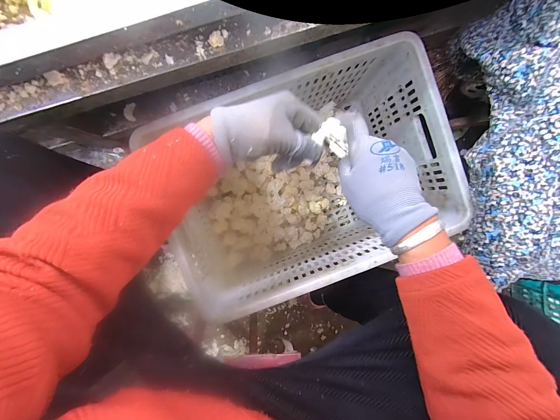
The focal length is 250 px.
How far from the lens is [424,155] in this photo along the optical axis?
502mm

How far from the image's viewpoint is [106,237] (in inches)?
8.15

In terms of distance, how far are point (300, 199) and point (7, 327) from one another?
575 millimetres

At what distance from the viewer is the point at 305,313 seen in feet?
2.374

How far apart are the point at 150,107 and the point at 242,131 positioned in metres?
0.290

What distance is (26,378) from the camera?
136 millimetres

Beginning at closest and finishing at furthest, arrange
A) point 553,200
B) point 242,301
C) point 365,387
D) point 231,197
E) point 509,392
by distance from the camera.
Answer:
1. point 509,392
2. point 365,387
3. point 553,200
4. point 242,301
5. point 231,197

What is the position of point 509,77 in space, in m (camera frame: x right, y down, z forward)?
(0.319, -0.184, 0.354)

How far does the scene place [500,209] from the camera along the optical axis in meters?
0.347

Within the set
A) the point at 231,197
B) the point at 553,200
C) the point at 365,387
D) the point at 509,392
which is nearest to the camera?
the point at 509,392

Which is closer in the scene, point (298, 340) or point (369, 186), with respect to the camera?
point (369, 186)

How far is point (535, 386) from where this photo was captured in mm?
194

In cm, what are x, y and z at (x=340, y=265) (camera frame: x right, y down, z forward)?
(10.9, 10.1, 45.9)

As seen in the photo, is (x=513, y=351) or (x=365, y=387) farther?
(x=365, y=387)

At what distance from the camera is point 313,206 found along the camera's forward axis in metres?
0.672

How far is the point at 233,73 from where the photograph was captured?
449 mm

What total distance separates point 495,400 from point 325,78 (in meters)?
0.486

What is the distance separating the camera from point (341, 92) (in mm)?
592

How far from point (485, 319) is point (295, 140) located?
0.230 meters

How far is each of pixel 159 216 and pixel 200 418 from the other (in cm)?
15.7

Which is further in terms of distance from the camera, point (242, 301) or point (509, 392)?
point (242, 301)

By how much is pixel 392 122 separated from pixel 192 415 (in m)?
0.600

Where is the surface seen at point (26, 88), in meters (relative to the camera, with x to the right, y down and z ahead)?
(-0.284, -0.136, 0.286)
